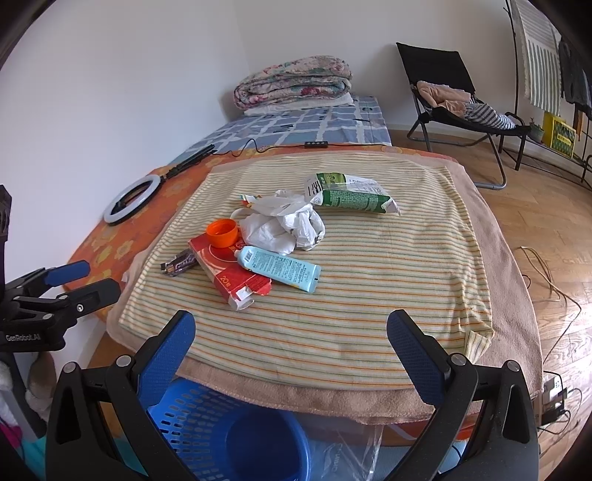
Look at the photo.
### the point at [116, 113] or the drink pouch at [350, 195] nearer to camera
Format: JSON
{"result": "drink pouch at [350, 195]"}

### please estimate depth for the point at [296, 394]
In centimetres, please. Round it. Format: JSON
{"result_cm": 19}

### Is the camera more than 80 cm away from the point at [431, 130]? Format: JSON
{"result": true}

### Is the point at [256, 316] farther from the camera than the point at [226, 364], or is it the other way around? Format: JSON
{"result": "point at [256, 316]"}

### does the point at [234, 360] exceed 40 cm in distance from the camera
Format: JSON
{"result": false}

